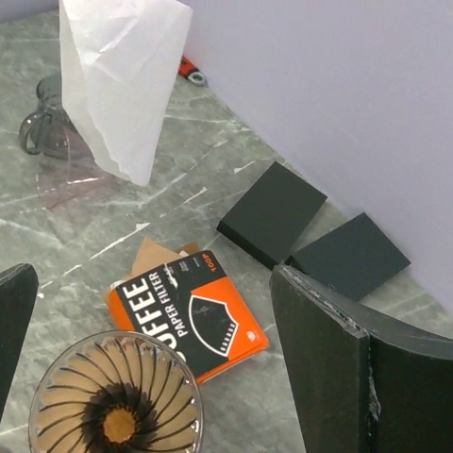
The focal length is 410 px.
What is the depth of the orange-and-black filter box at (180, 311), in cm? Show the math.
True span ≈ 13.3 cm
Edges: (157, 267), (214, 374)
Span in pixels = sqrt((214 - 157)^2 + (374 - 267)^2) = 121 px
Depth = focal length * true span / span in pixels = 410 * 13.3 / 121 = 45.1 cm
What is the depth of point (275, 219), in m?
0.595
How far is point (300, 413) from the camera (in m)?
0.118
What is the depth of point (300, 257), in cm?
56.6
